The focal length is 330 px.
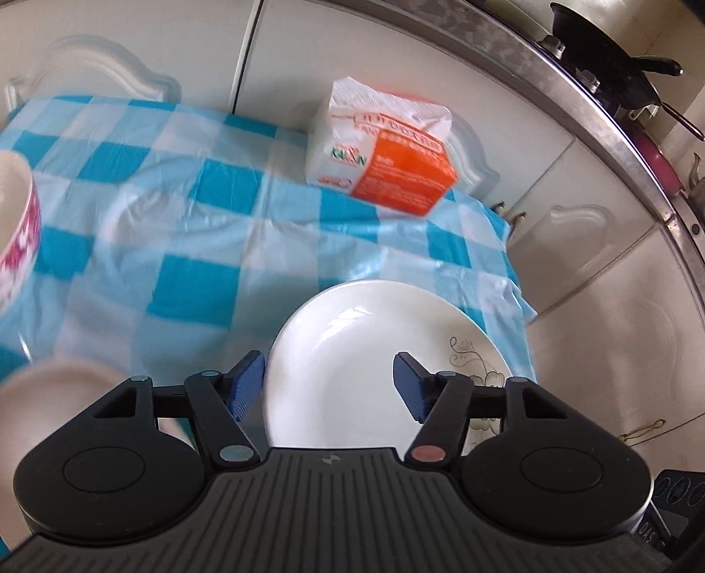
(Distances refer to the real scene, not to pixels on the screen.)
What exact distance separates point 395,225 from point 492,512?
248 mm

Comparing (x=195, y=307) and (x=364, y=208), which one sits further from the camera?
(x=364, y=208)

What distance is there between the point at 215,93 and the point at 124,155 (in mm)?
109

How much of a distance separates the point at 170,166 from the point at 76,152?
0.303 feet

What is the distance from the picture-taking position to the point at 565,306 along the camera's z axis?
670 millimetres

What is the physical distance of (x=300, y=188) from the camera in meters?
0.254

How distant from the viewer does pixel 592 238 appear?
1.485 ft

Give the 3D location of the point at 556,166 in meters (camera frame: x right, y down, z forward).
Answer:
(0.284, -0.144, 0.333)

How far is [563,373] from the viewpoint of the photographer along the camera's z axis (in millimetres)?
636

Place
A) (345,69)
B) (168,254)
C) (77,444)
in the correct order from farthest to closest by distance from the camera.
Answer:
1. (345,69)
2. (168,254)
3. (77,444)

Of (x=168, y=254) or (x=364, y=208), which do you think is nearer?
(x=168, y=254)

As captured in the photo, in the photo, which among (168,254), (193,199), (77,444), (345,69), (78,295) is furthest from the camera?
(345,69)

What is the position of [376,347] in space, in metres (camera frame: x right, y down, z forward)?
(0.025, 0.041, 0.192)

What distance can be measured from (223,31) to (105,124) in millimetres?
131

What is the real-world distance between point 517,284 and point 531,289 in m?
0.369

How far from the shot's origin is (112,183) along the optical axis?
0.192 metres

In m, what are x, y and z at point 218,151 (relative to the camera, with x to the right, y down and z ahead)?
(-0.097, -0.105, 0.245)

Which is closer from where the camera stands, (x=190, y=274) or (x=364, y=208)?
(x=190, y=274)

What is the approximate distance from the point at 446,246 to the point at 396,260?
0.066 metres

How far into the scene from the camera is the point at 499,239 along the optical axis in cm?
33.9

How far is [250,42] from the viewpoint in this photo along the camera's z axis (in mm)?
222

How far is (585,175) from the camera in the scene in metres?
0.337

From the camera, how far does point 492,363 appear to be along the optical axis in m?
0.192
